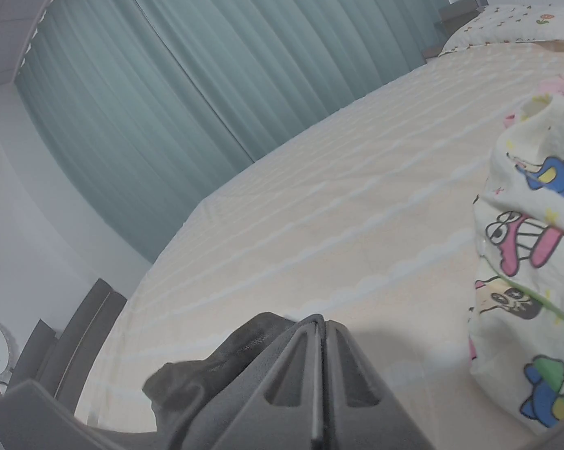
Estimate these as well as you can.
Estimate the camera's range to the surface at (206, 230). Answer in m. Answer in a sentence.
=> Relative to the camera, the surface at (206, 230) sits at a depth of 0.644 m.
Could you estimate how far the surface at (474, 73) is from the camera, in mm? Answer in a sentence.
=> Measured from the camera, the surface at (474, 73) is 311 mm away.
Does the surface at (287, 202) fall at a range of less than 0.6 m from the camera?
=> yes
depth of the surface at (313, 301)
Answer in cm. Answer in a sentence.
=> The z-distance from the camera to the surface at (313, 301) is 19.1 cm.
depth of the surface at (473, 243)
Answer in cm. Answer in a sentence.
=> The surface at (473, 243) is at a depth of 12.0 cm.
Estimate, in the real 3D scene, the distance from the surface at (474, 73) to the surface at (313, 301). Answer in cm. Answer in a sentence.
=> Measured in 3D, the distance from the surface at (474, 73) to the surface at (313, 301) is 64.5 cm.
